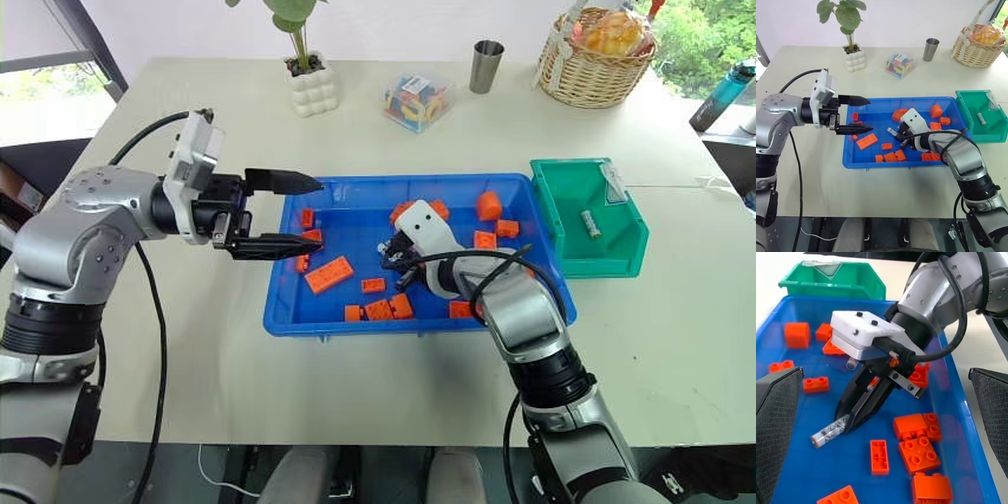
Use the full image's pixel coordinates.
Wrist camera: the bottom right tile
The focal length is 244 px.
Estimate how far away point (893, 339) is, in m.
0.203
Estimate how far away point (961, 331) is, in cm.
20.0
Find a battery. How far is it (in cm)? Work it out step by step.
Pixel: (829, 432)
Opposite edges: (812, 443), (846, 422)
Apparent size = √((846 - 812)² + (443 - 422)²) = 40 px
True size ≈ 3.9 cm
Depth = focal length · true size / apparent size = 244 · 3.9 / 40 = 23.8 cm
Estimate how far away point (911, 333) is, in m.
0.241
